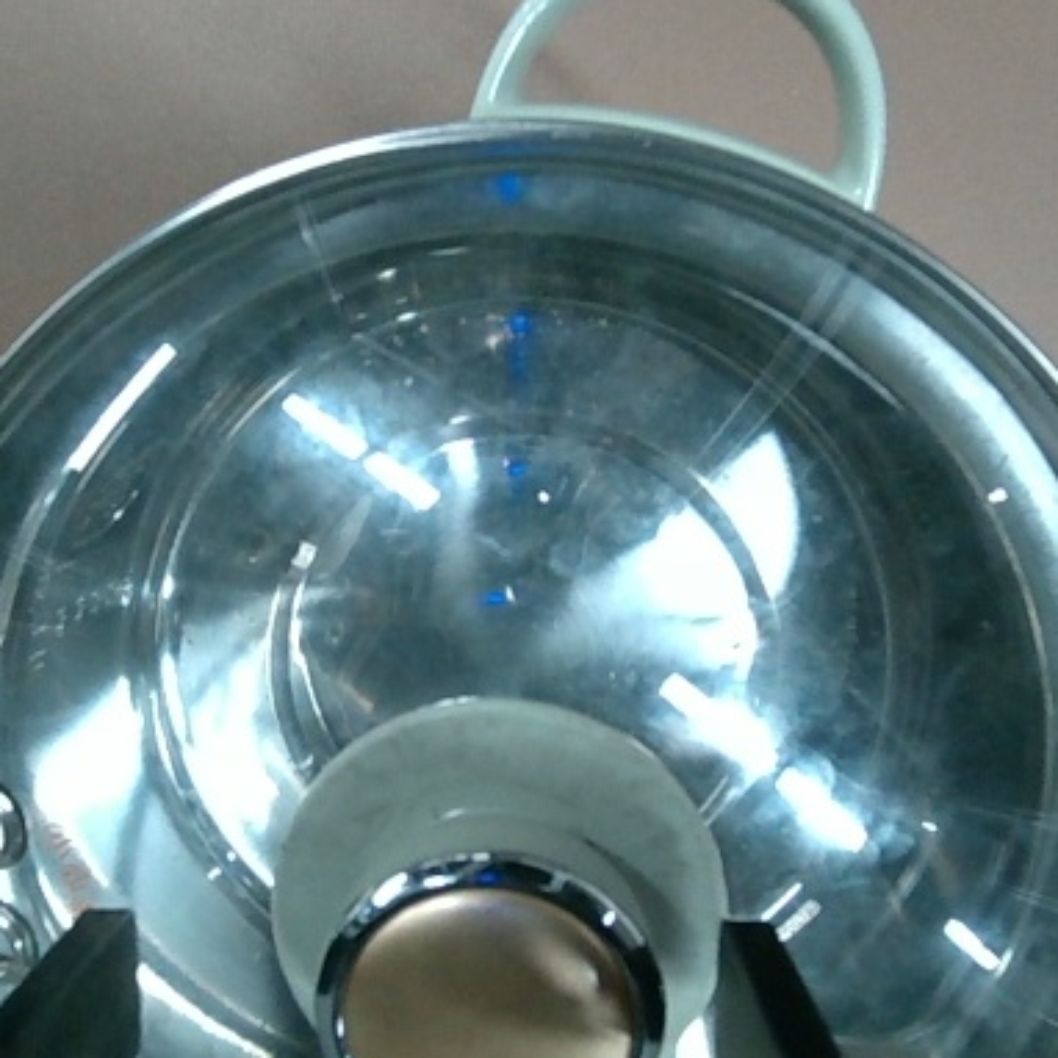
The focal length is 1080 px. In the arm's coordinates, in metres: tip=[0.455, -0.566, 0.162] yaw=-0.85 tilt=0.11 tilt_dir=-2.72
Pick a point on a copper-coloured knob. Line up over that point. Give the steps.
Copper-coloured knob: at (494, 1003)
Spot straight below the gripper: (428, 982)
Gap right in the picture ≈ 0.011 m
Gap up in the picture ≈ 0.011 m
Picture right, in the arm's axes = (cos(yaw), sin(yaw)) = (cos(-0.85), sin(-0.85)) = (0.660, -0.751)
Picture up, in the arm's axes = (-sin(yaw), cos(yaw)) = (0.751, 0.660)
Move = gap right × picture right + gap up × picture up = 0.011 × (0.660, -0.751) + 0.011 × (0.751, 0.660) = (0.016, -0.001) m
Goal = tip + move = (0.455, -0.566) + (0.016, -0.001) = (0.471, -0.567) m
Length of the move = √(0.016² + (-0.001)²) = 0.016 m
Already lined up (within 0.02 m)? 0.016 < 0.02, so yes
